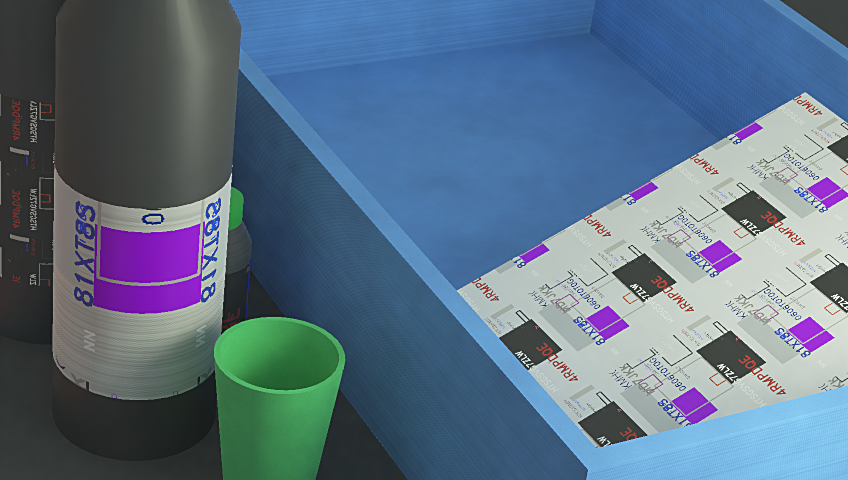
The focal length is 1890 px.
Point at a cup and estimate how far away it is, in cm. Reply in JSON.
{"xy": [271, 417], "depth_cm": 91.8}
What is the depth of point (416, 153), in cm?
129.7
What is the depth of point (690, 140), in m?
1.358
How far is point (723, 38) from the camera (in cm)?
133.9
